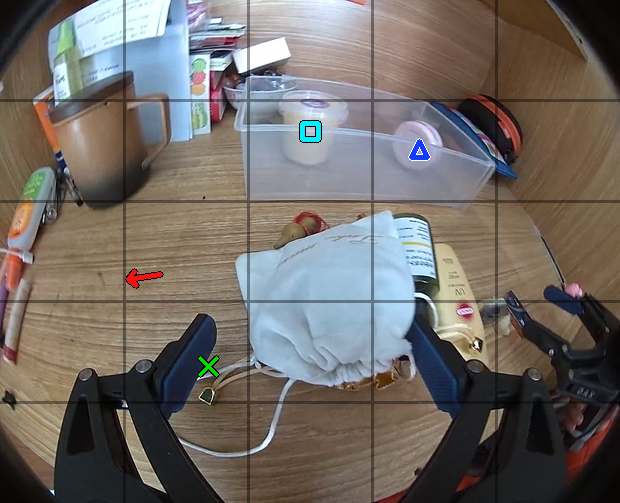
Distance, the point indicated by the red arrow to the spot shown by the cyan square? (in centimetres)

Approx. 16.7 cm.

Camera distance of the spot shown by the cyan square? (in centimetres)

Approx. 14.7 cm.

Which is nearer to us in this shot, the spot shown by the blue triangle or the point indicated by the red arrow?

The point indicated by the red arrow.

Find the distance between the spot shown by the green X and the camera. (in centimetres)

Approx. 11.7 cm.

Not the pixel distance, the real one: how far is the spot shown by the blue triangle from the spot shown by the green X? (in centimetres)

Approx. 21.8 cm.

